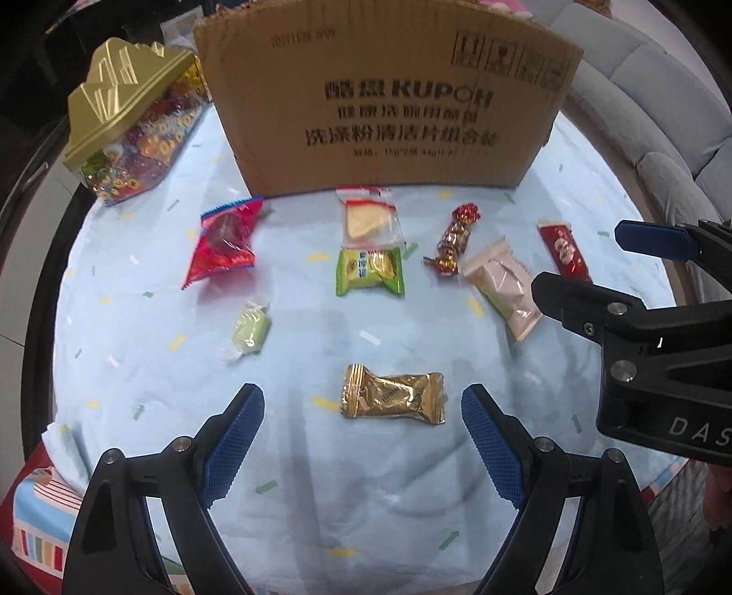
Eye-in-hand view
### Can you see whether point column 245, row 406 or point column 228, row 224 is farther from the camera? Answer in a sentence.
That would be point column 228, row 224.

### Can you see whether point column 198, row 138 or point column 146, row 429 is farther from the camera? Answer in a sentence.
That would be point column 198, row 138.

### Can you see whether point column 576, row 291 or point column 290, row 448 is farther from the camera? Answer in a sentence.
That would be point column 290, row 448.

### Estimate the distance from the camera to point column 566, row 248. Tell me briefly.
Looks like 6.8 inches.

### If you stretched a string from point column 228, row 224 straight to point column 576, row 291, how long would it be? Answer in a sentence.
It comes to 7.9 inches.

### How far would I have to move to get from point column 566, row 248 to point column 290, row 448 in a straight line? Answer in a sentence.
I'd say 9.4 inches.

